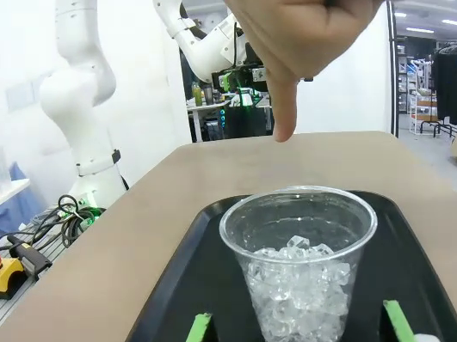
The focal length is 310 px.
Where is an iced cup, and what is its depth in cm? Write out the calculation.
Location: (296, 239)
Edges: (283, 189), (343, 332)
Apparent span = √((343 − 283)² + (332 − 189)²) = 155 px
Physical span ≈ 11.0 cm
Depth = focal length × physical span / apparent span = 310 × 11.0 / 155 = 22.0 cm
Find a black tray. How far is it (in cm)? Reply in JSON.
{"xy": [202, 280], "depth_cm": 30.5}
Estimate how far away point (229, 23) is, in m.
0.513
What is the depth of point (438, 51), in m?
3.349
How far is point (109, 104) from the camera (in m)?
1.483
